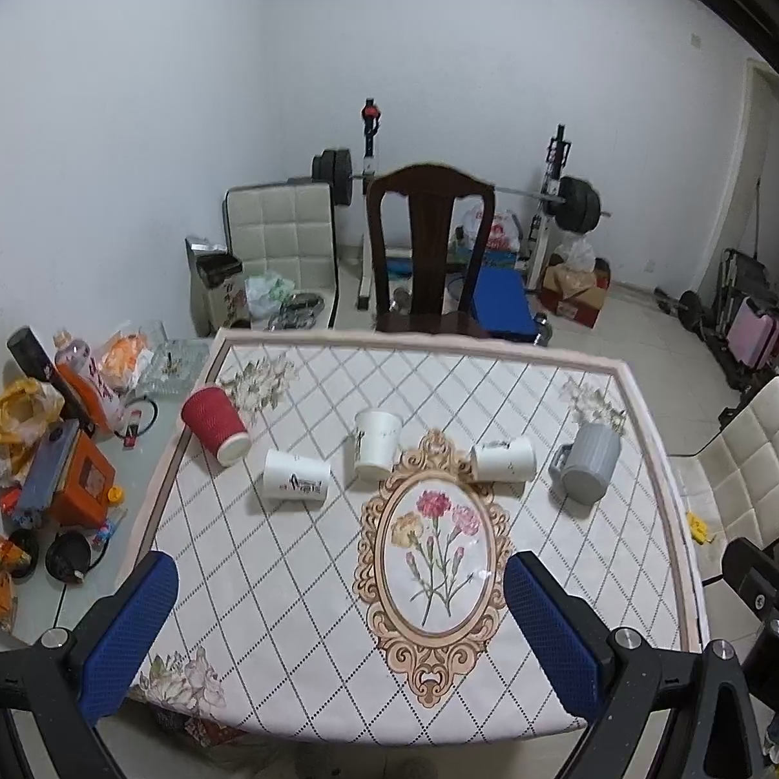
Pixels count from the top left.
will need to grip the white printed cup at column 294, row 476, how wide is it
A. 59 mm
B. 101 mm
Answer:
A
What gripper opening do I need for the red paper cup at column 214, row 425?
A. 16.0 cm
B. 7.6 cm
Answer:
B
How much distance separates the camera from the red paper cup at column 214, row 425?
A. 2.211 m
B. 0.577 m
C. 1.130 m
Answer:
B
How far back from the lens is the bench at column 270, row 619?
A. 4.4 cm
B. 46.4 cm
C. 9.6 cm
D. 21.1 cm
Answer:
B
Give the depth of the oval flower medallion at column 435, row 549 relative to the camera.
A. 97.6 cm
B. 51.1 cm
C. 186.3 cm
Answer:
B
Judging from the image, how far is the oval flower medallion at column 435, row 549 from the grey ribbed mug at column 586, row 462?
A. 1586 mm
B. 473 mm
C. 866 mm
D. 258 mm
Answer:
D
